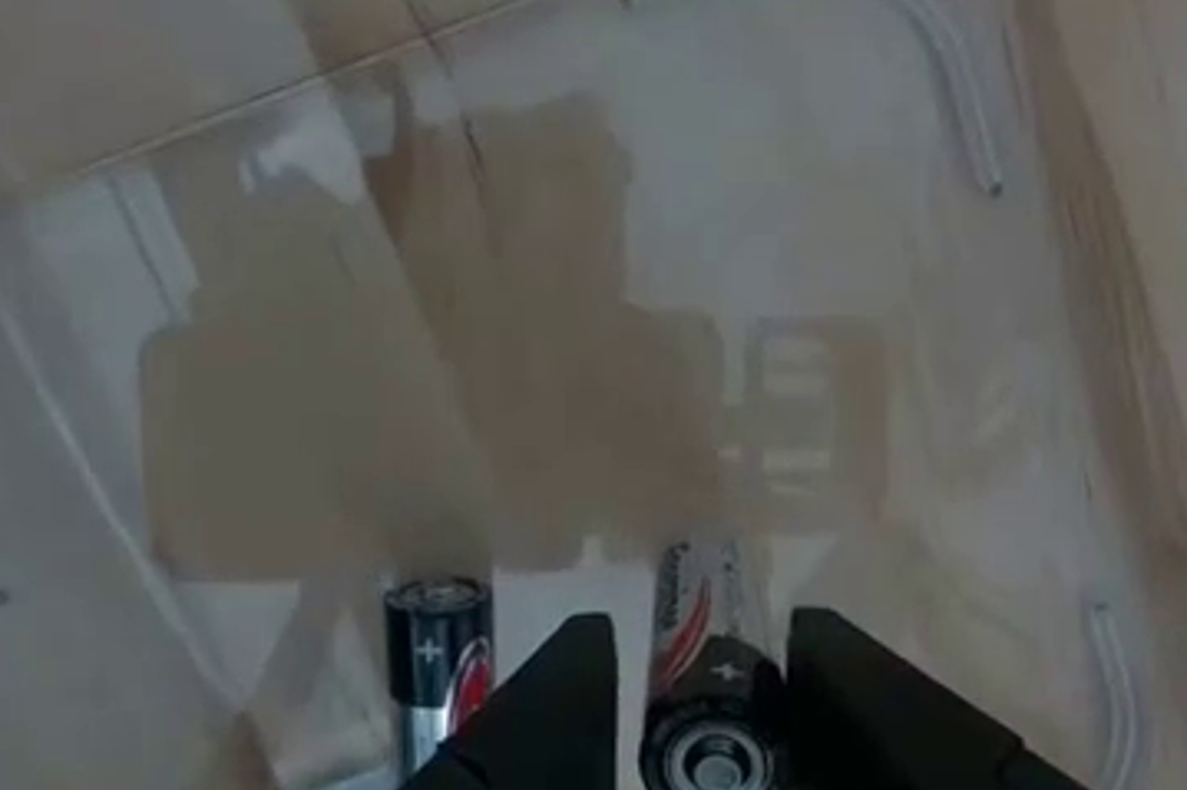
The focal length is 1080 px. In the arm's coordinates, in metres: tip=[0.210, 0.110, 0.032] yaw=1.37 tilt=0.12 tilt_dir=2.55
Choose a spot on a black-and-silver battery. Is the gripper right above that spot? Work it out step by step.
Black-and-silver battery: at (438, 609)
Going straight down, the gripper lands at: (682, 647)
Offset right in the picture ~ -0.028 m
Offset up in the picture ~ -0.009 m (as if seen from straight overhead; perspective puts the point's pixel above the landing spot)
Picture right, in the arm's axes = (cos(yaw), sin(yaw)) = (cos(1.37), sin(1.37)) = (0.199, 0.980)
Picture up, in the arm's axes = (-sin(yaw), cos(yaw)) = (-0.980, 0.199)
Move = offset right * picture right + offset up * picture up = -0.028 * (0.199, 0.980) + (-0.009) * (-0.980, 0.199) = (0.003, -0.029) m
Target = tip + move = (0.210, 0.110) + (0.003, -0.029) = (0.213, 0.081) m
Distance to move = sqrt(0.003**2 + (-0.029)**2) = 0.029 m
Lined up (within 0.02 m)? 0.029 >= 0.02, so no
